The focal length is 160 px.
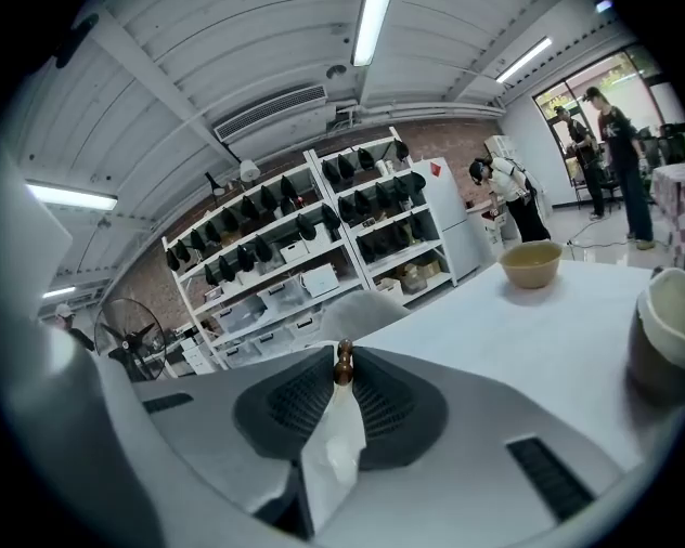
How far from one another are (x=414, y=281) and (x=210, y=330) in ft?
10.79

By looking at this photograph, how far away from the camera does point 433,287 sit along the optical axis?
6.143ft

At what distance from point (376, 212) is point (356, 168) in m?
0.64

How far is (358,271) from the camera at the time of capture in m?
1.71

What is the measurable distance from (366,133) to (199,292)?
3885 mm

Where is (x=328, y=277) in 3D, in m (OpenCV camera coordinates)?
(-0.140, 0.039, 1.690)

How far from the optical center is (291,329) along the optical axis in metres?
1.73

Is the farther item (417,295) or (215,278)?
(417,295)

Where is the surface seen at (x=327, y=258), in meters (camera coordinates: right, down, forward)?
(-0.210, -0.225, 2.331)

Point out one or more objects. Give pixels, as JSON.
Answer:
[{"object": "spoon", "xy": [343, 363]}]

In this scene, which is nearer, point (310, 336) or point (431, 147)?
point (310, 336)

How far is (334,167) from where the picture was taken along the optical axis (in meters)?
1.51

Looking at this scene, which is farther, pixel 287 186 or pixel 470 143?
pixel 470 143

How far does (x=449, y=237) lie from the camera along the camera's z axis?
1835 mm

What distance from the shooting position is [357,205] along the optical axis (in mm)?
1593

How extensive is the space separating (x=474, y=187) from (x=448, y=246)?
197.4cm

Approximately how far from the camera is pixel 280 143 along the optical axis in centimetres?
187.7

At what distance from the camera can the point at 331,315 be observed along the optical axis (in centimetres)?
64.5
